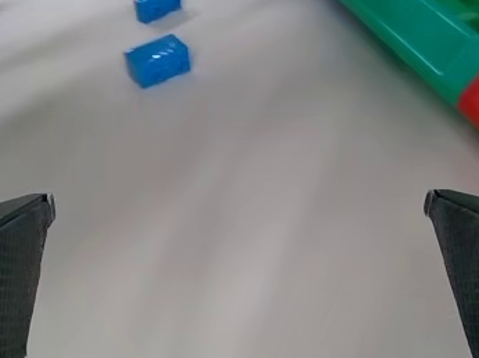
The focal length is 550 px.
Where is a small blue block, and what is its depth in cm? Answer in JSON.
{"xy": [158, 61], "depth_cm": 29.4}
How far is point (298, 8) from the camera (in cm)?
34.7
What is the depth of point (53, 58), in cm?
33.5
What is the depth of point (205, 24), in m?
0.347
